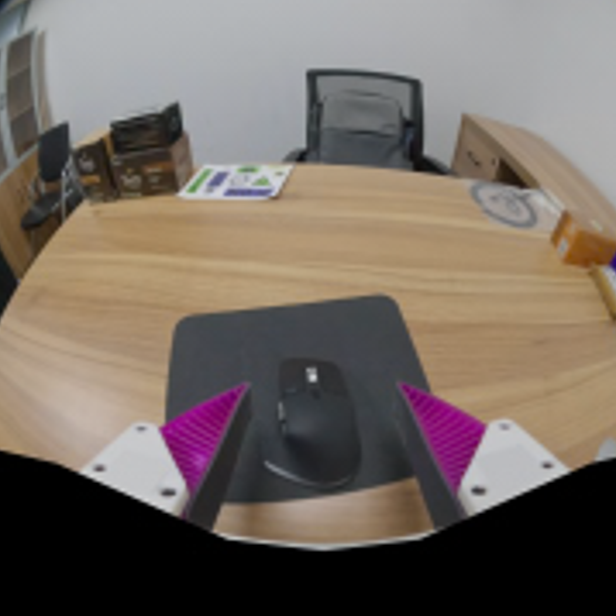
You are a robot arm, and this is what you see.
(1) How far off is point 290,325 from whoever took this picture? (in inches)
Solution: 12.9 in
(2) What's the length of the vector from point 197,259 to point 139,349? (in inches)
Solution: 6.0 in
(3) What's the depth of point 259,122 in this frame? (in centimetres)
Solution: 146.1 cm
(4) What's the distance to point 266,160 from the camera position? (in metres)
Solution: 1.647 m
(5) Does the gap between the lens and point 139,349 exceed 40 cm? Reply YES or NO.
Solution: NO
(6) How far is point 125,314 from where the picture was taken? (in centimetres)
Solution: 33.7 cm
